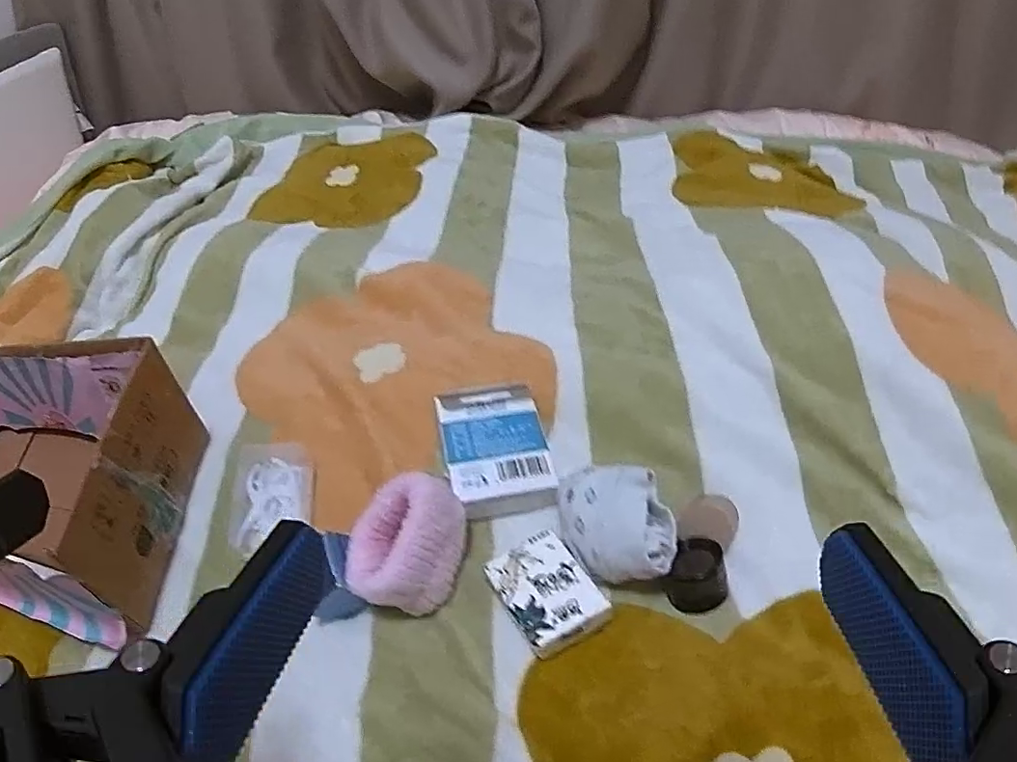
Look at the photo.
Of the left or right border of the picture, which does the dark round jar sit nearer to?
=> right
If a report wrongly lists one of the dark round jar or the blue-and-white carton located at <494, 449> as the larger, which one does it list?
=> the dark round jar
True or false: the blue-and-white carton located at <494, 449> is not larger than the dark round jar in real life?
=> false
